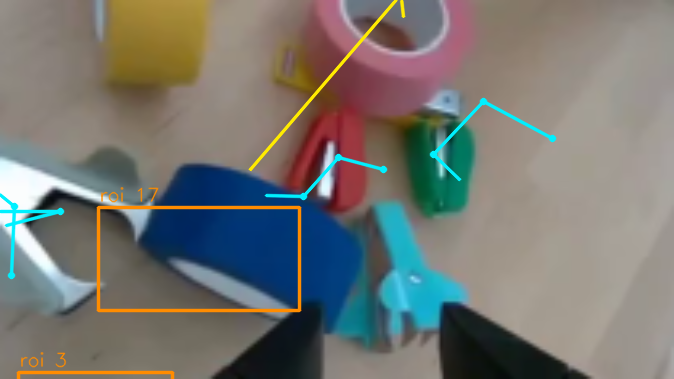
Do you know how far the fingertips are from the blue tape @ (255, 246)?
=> 42 millimetres
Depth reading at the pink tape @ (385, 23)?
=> 225 millimetres
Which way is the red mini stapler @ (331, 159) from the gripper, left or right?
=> left
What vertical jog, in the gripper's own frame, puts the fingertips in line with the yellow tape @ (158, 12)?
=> 63 millimetres up
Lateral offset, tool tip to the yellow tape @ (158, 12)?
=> 57 millimetres left
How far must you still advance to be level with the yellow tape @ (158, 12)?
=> 50 millimetres
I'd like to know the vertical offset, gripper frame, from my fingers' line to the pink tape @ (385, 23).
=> 64 millimetres up
